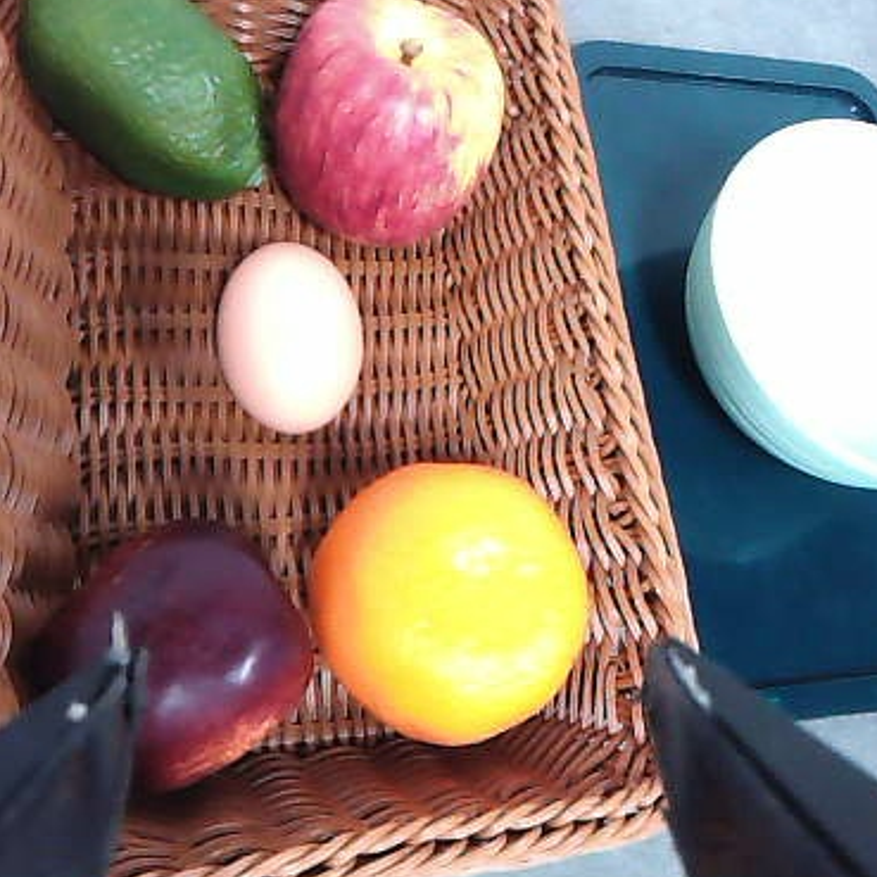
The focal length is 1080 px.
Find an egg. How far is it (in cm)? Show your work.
Position in the image: (288, 312)
Edge pixels: (289, 243), (289, 433)
Apparent span = 433 - 243 = 190 px
Actual span ≈ 5.8 cm
Depth = focal length * actual span / apparent span = 1080 * 5.8 / 190 = 33.0 cm
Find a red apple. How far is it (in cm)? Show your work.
Position in the image: (388, 108)
Edge pixels: (342, 232), (429, 5)
Apparent span = sqrt((429 - 342)^2 + (232 - 5)^2) = 243 px
Actual span ≈ 7.5 cm
Depth = focal length * actual span / apparent span = 1080 * 7.5 / 243 = 33.3 cm
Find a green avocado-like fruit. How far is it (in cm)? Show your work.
Position in the image: (129, 67)
Edge pixels: (86, 144), (204, 14)
Apparent span = sqrt((204 - 86)^2 + (144 - 14)^2) = 176 px
Actual span ≈ 5.3 cm
Depth = focal length * actual span / apparent span = 1080 * 5.3 / 176 = 32.5 cm
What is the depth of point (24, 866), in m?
0.093
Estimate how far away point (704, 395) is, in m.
0.413
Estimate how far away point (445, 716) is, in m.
0.280
